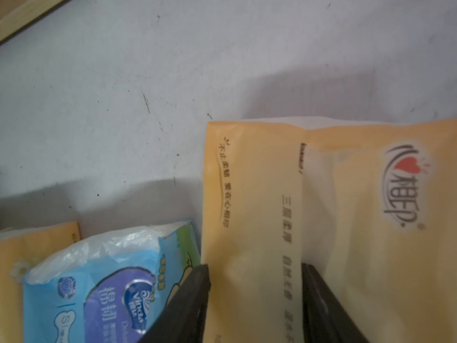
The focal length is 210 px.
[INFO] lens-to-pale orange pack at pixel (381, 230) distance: 8.0 cm
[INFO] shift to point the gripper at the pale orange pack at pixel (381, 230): right 4.8 cm, up 2.9 cm
